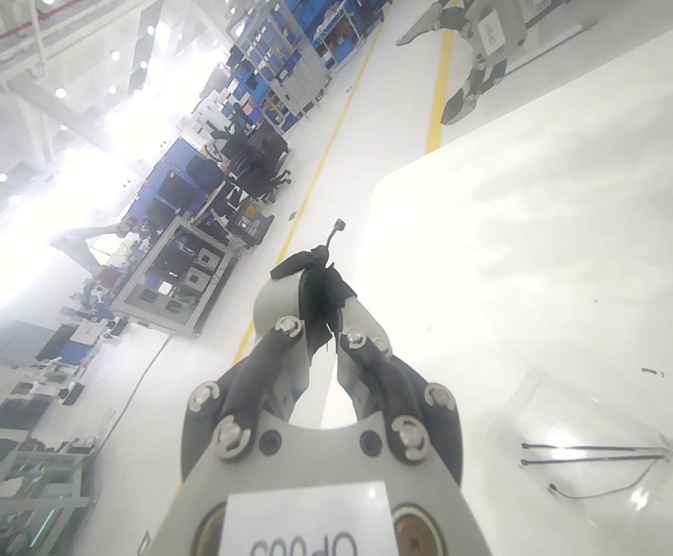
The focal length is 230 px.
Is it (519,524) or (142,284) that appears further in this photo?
(142,284)

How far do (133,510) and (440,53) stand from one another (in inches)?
195.20

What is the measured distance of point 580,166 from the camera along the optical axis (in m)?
0.35

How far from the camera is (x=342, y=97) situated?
13.238 feet

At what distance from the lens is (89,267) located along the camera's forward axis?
101.60 inches

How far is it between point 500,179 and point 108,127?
8421 mm

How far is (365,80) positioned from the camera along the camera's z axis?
362.0cm

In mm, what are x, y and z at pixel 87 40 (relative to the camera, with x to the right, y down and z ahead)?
(-5403, -5389, 5357)

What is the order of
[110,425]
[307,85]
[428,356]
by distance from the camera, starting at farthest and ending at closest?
1. [307,85]
2. [110,425]
3. [428,356]

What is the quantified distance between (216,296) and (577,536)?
339.5 cm

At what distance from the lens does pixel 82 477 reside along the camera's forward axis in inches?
110.55

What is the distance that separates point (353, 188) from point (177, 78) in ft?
23.45

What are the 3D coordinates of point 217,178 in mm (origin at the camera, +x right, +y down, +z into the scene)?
(-1608, -1488, 3561)

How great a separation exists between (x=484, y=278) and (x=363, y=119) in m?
3.16

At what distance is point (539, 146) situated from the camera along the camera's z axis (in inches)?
16.18

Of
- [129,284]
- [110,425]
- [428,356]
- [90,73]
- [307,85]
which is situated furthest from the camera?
[90,73]

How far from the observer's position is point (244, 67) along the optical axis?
231.13 inches

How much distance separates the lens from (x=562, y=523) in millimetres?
210

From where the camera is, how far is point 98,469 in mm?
2803

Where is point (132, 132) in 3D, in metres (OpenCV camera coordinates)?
(-4.808, -3.615, 5.900)

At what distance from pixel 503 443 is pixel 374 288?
0.31 metres

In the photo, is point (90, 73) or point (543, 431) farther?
point (90, 73)
